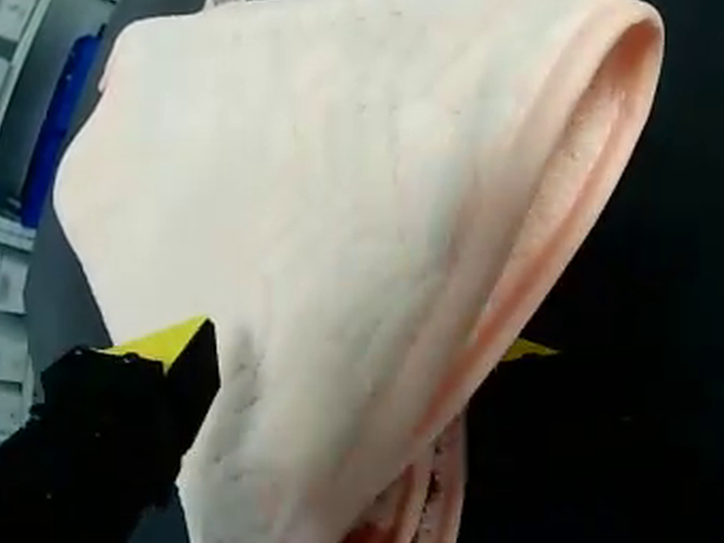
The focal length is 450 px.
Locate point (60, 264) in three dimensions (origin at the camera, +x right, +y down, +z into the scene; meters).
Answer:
(-0.369, 0.010, 0.464)

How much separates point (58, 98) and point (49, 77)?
0.231m

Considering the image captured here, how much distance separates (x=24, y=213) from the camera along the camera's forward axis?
57.44 inches

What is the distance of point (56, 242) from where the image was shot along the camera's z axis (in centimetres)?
50.2

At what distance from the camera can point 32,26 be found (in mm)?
1196

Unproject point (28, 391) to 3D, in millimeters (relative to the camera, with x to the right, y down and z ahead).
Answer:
(-1615, 709, 1736)

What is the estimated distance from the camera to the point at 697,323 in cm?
7.6

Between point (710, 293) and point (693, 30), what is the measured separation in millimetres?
64

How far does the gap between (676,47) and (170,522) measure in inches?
11.65

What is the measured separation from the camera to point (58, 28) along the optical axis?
55.82 inches

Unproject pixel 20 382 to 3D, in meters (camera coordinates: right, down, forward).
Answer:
(-1.634, 0.661, 1.693)

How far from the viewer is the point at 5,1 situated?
106.2cm

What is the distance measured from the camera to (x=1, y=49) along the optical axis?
1143 mm

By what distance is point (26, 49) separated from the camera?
1216 mm

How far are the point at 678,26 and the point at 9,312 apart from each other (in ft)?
7.446

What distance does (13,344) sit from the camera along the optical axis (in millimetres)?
1629

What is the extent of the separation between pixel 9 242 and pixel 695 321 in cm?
202.8

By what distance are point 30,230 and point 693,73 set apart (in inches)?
79.17
